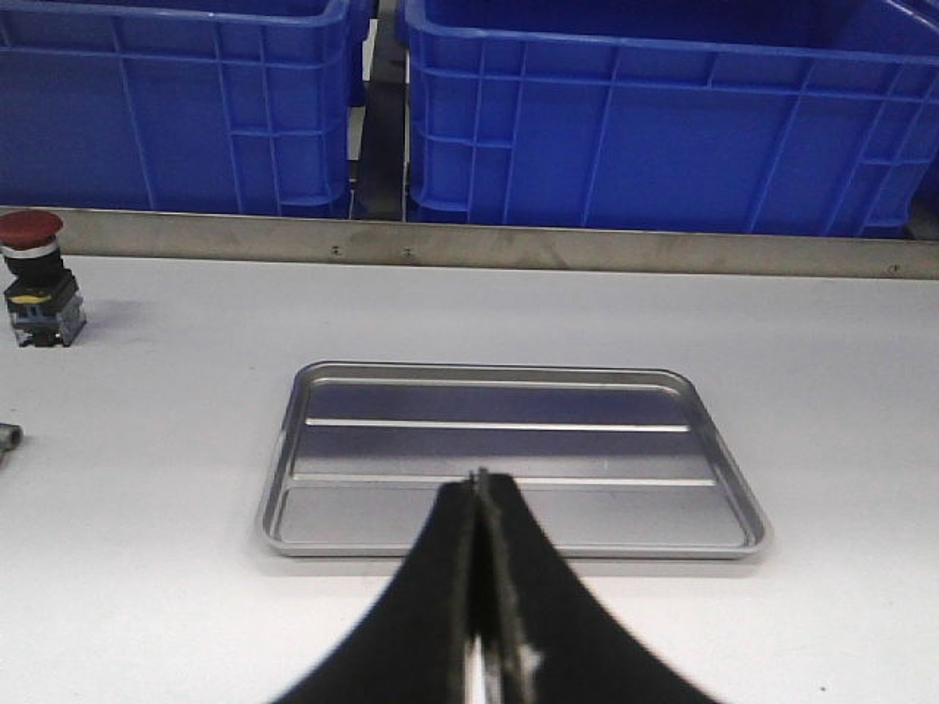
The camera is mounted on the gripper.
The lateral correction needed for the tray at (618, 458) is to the right.
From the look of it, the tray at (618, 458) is 15.3 inches from the camera.
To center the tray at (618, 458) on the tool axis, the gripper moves 3.0 inches to the right and 5.0 inches down.
